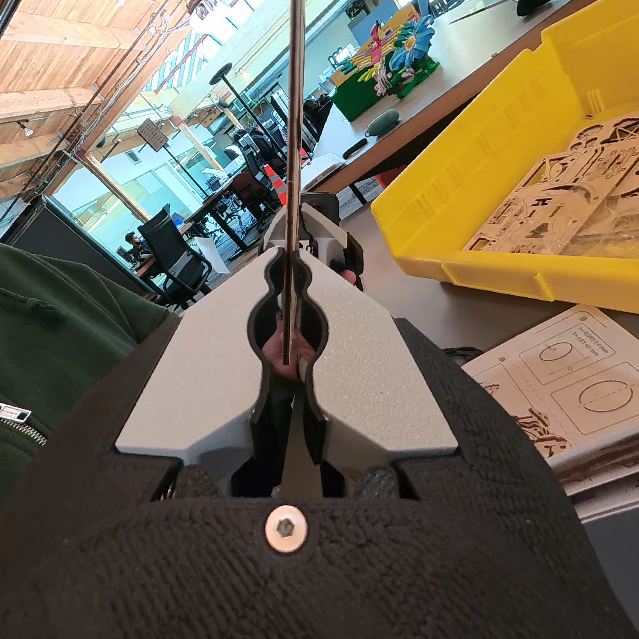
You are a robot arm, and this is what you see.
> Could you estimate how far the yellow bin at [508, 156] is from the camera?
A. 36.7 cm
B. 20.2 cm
A.
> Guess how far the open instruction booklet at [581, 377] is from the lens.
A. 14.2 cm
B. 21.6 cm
B.
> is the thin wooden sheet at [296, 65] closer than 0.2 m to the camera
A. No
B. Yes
B.
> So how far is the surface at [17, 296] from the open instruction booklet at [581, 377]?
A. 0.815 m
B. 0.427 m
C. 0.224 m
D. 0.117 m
B.
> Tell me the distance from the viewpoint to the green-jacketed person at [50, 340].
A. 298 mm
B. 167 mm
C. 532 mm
A.
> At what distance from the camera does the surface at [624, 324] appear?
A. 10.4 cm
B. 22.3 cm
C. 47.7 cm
B.
